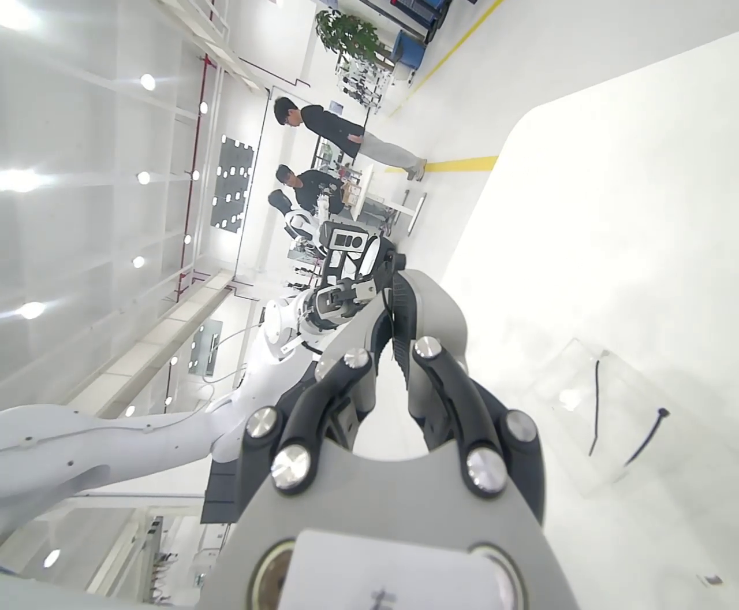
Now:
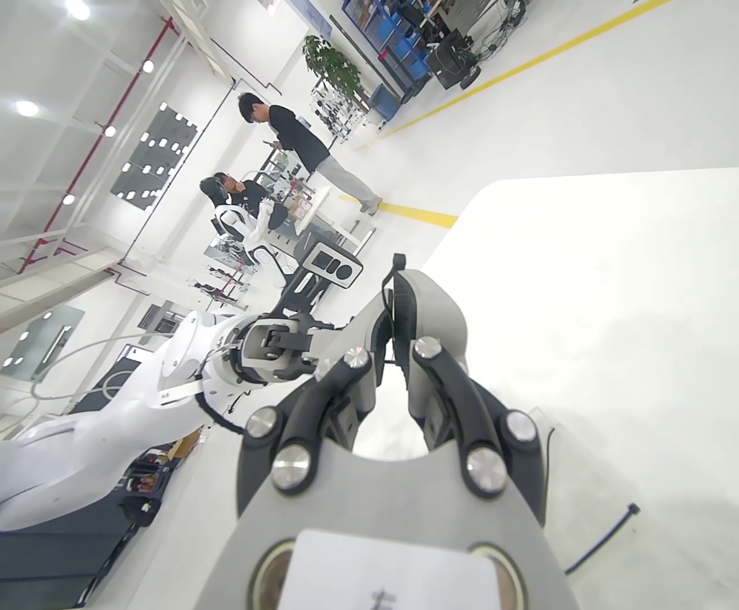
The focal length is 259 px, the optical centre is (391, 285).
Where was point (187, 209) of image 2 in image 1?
[266, 223]
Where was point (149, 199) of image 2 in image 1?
[237, 222]
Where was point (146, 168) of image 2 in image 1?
[228, 197]
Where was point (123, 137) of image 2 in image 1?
[205, 176]
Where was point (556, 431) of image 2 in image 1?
[604, 356]
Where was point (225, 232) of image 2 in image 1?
[297, 235]
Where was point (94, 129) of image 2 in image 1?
[186, 177]
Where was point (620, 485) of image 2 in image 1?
[668, 395]
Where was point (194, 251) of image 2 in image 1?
[280, 257]
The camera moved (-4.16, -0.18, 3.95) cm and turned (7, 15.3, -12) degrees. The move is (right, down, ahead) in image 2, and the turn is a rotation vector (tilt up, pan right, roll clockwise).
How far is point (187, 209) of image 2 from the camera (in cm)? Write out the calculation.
Same point in image 1: (266, 223)
Lens distortion: small
With the camera's turn undone = (266, 223) rotated by (-7, -15.3, 12) degrees = (188, 212)
Parallax in y = 212 - 209 = 3 px, too small to triangulate
Depth ~ 525.8 cm
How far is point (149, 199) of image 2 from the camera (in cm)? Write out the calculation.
Same point in image 1: (237, 222)
Lens distortion: small
With the camera's turn undone = (237, 222) rotated by (-7, -15.3, 12) degrees = (149, 201)
Parallax in y = 201 - 199 = 2 px, too small to triangulate
Depth ~ 507.2 cm
